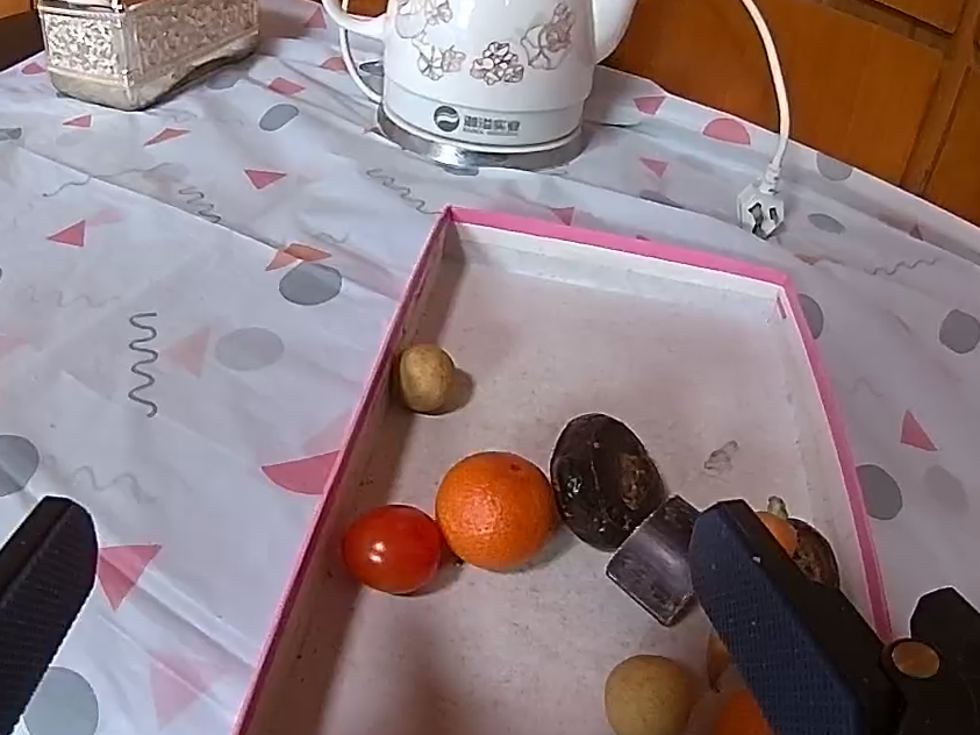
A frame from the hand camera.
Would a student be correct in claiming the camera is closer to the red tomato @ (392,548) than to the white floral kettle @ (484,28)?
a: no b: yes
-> b: yes
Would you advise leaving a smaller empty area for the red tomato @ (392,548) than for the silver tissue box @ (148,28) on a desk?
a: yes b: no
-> a: yes
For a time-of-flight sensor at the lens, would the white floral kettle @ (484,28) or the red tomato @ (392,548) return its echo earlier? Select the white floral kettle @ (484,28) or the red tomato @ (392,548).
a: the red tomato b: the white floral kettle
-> a: the red tomato
